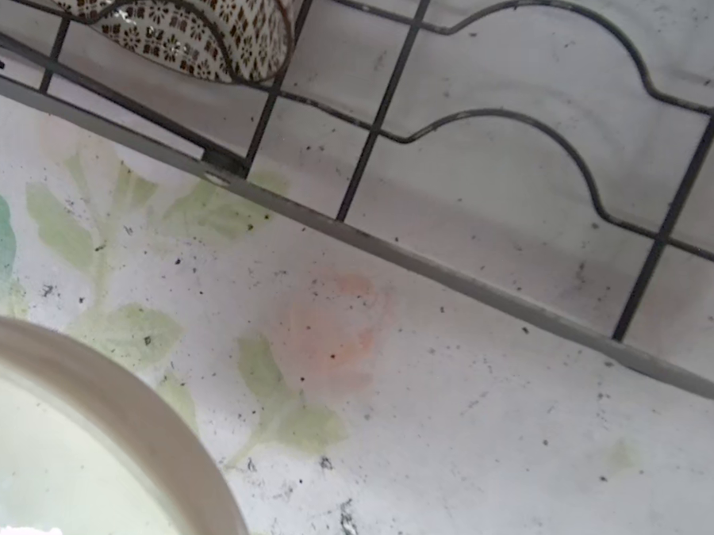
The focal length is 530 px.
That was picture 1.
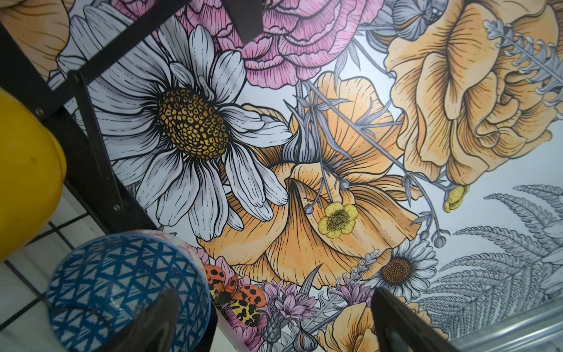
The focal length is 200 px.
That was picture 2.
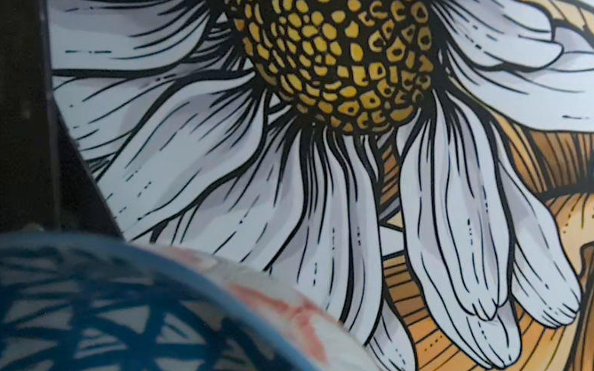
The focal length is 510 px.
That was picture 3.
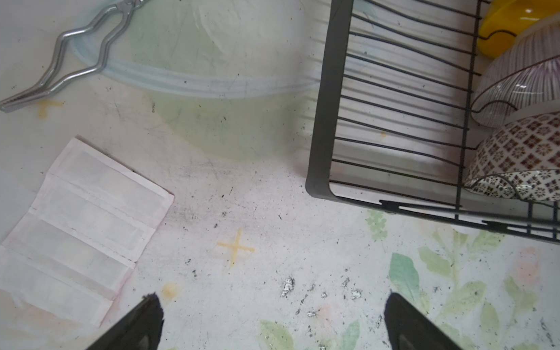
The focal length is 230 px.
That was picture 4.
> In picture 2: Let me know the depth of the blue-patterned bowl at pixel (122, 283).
I'd say 0.185 m.
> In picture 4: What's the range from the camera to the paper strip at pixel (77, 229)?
The camera is 0.175 m from the paper strip at pixel (77, 229).
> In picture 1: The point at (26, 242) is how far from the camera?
I'd say 0.214 m.
